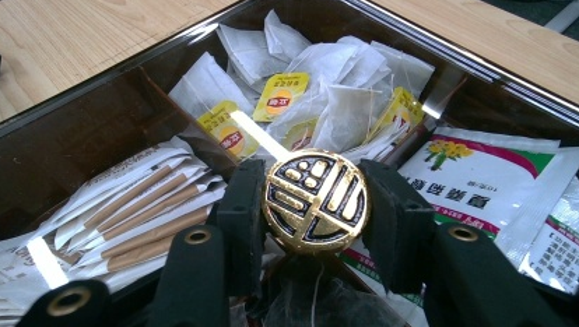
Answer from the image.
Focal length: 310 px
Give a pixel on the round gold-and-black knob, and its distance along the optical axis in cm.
315,201, 8 centimetres

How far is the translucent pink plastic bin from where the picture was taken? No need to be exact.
no translucent pink plastic bin visible

